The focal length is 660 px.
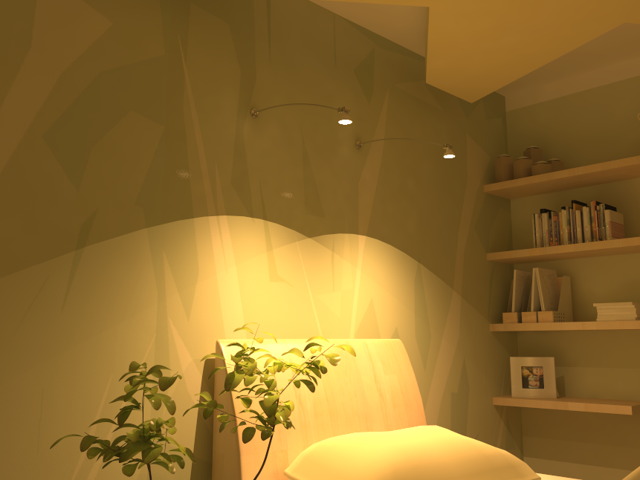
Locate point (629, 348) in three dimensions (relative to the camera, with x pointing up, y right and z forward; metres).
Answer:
(-0.57, 1.62, 3.42)

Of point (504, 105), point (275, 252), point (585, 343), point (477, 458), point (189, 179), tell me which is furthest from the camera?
point (504, 105)

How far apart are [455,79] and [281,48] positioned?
0.93 m

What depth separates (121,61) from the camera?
89.2 inches

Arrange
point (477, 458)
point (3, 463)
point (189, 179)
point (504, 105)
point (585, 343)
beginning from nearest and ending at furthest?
1. point (3, 463)
2. point (477, 458)
3. point (189, 179)
4. point (585, 343)
5. point (504, 105)

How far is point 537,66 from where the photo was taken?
3056mm

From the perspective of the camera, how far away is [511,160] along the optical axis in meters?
3.79

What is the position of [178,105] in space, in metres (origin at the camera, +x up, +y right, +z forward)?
(0.49, -0.51, 2.41)

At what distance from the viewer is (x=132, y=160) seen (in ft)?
7.40

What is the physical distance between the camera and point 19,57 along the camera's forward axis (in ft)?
6.65

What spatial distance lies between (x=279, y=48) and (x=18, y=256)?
4.56 ft

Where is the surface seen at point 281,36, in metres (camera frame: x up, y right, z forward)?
(0.87, -0.17, 2.81)

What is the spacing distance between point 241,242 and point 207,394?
0.75 meters

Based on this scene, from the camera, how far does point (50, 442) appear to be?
1.98 m

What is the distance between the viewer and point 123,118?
2248 millimetres

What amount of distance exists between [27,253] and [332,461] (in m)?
1.15

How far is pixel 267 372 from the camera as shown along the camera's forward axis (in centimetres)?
204

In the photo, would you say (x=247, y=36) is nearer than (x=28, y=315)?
No

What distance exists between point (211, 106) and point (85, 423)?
1.20 metres

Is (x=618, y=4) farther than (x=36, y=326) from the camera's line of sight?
Yes

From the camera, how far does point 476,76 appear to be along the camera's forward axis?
3181 millimetres

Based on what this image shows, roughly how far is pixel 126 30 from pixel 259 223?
33.5 inches

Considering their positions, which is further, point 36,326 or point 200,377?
point 200,377
